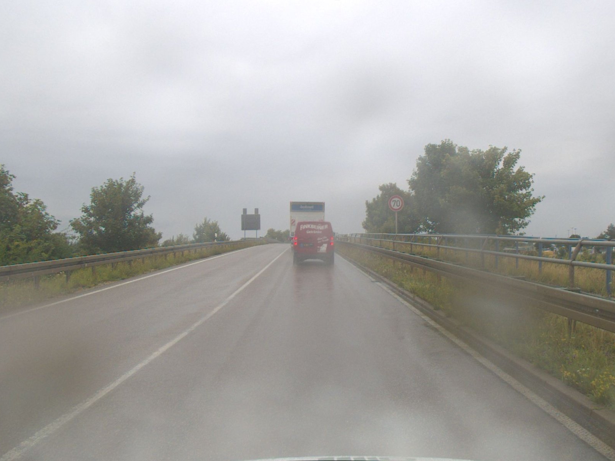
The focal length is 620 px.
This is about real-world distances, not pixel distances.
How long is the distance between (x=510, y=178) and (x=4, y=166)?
23.4 metres

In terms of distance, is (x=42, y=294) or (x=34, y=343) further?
(x=42, y=294)

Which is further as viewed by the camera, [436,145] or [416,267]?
[436,145]

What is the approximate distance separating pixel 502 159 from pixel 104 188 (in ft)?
76.5

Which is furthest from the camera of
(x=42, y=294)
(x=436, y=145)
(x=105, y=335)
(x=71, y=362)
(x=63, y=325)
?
(x=436, y=145)

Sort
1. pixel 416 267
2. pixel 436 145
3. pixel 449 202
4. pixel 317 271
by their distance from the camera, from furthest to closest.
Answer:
pixel 436 145 > pixel 449 202 > pixel 317 271 > pixel 416 267

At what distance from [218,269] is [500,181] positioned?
15.7 metres

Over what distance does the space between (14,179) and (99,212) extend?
45.6ft

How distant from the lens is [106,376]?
650cm

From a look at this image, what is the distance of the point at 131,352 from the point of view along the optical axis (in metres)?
7.77

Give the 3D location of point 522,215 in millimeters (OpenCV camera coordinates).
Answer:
(10931, -743, 31161)

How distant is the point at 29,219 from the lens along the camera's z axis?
22.7m

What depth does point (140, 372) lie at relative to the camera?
22.5 ft

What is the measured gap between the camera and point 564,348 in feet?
22.7

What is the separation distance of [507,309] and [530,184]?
2337 centimetres

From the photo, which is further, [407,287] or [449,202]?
[449,202]

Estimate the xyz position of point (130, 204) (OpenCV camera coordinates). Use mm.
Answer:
(-10418, -1459, 37108)

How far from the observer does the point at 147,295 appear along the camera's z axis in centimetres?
1473

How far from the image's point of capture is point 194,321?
34.5ft

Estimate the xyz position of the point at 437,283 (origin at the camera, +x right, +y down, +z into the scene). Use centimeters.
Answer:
(306, 119, 1442)

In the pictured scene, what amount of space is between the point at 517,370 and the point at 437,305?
12.6 feet

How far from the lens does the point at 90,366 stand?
7.04 m

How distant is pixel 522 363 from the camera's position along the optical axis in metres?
6.88
